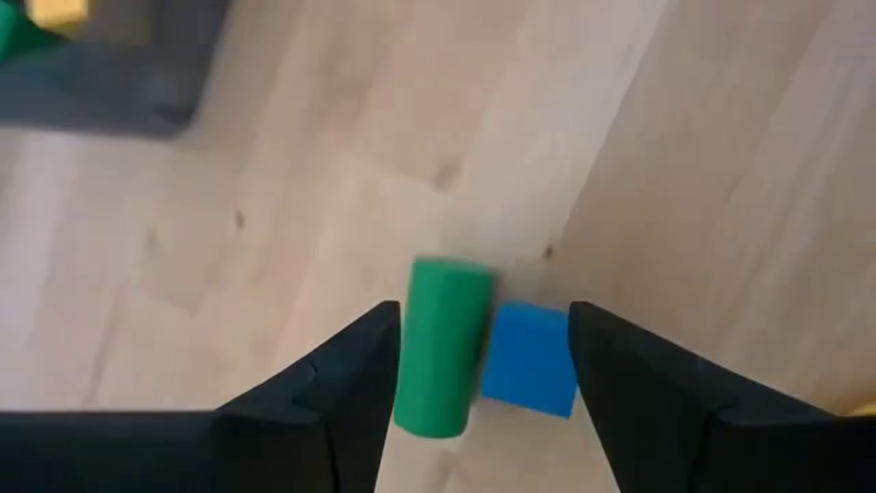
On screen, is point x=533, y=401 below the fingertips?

yes

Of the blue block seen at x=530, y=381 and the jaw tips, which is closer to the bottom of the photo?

the blue block seen at x=530, y=381

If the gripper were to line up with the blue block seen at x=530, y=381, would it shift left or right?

right

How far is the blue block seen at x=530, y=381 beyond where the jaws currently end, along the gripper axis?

22 mm

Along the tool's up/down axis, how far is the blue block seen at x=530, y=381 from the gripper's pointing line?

31 mm down

